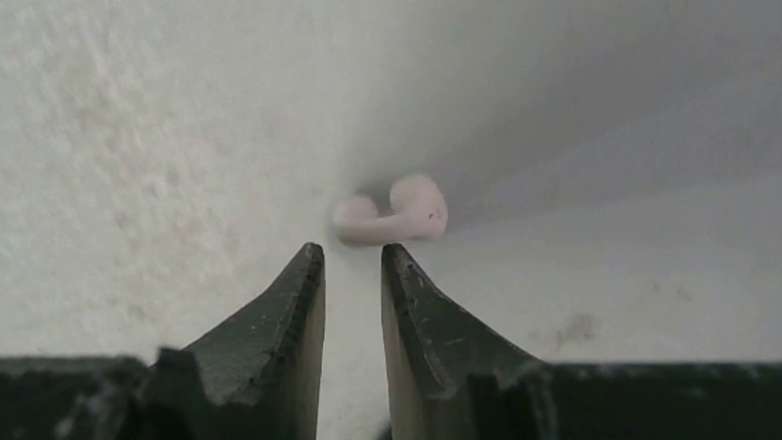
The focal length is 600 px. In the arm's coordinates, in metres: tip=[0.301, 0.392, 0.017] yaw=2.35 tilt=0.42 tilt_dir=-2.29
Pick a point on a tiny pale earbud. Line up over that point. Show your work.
Tiny pale earbud: pixel (366, 228)
Going straight down, the gripper lands at: (350, 239)
Error right in the image ≈ 0.004 m
Error up in the image ≈ 0.004 m
Image right, in the arm's axes = (cos(yaw), sin(yaw)) = (cos(2.35), sin(2.35)) = (-0.703, 0.711)
Image up, in the arm's axes = (-sin(yaw), cos(yaw)) = (-0.711, -0.703)
Move = error right · image right + error up · image up = 0.004 · (-0.703, 0.711) + 0.004 · (-0.711, -0.703) = (-0.006, 0.000) m
Target = tip + move = (0.301, 0.392) + (-0.006, 0.000) = (0.295, 0.392) m
Length of the move = √((-0.006)² + 0.000²) = 0.006 m
Lined up before the move (within 0.02 m)? 0.006 < 0.02, so yes
